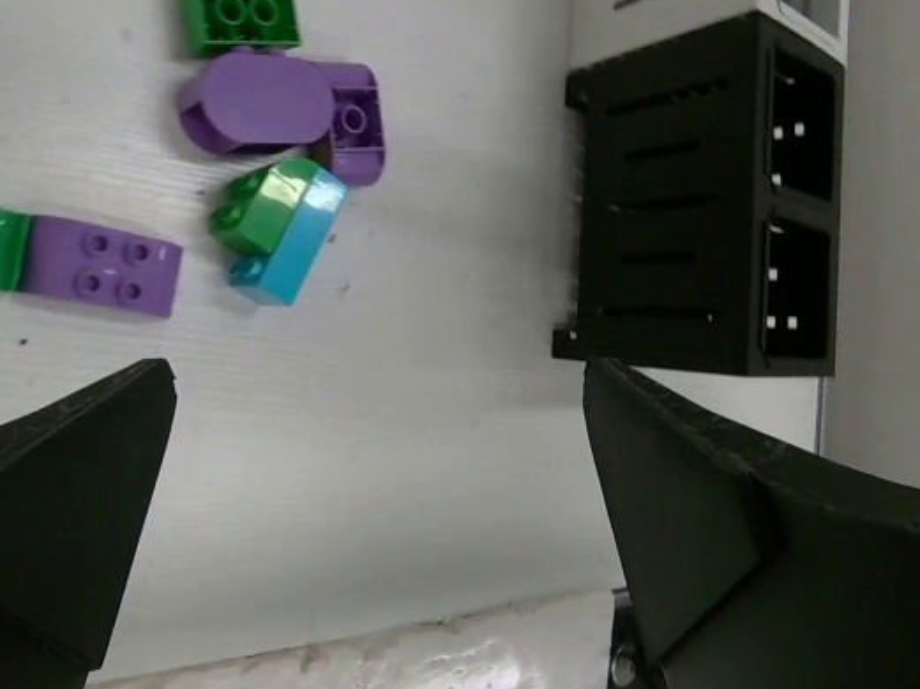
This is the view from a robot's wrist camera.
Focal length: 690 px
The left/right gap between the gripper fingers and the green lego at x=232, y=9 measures 68 millimetres to the left.
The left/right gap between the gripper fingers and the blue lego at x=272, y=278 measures 49 millimetres to the left.
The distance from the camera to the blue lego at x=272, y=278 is 302 millimetres.
